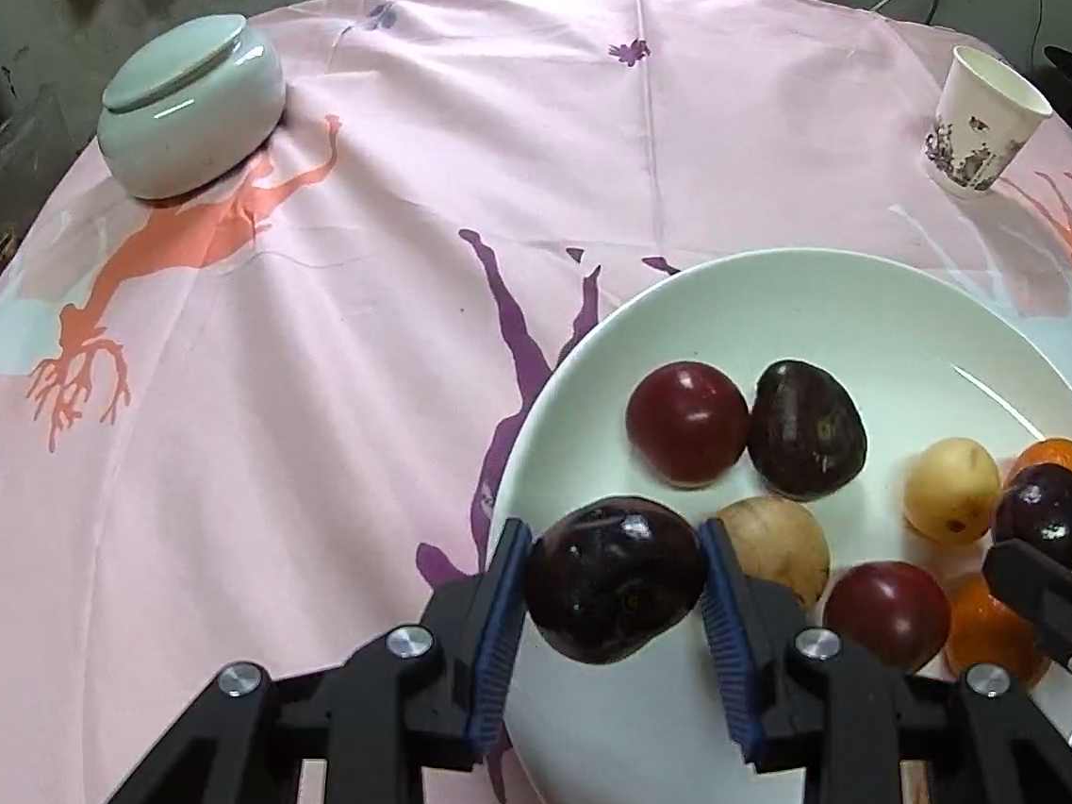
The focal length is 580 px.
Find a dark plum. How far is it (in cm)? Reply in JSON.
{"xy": [618, 568], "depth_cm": 10.4}
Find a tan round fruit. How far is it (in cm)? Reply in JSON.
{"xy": [776, 538], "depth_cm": 15.2}
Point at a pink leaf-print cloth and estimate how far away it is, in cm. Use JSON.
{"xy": [231, 423], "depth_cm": 20.1}
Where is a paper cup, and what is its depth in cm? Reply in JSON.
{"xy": [990, 108], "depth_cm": 25.2}
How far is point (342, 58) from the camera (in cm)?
35.5
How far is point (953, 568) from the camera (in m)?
0.182
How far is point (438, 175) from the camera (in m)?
0.278
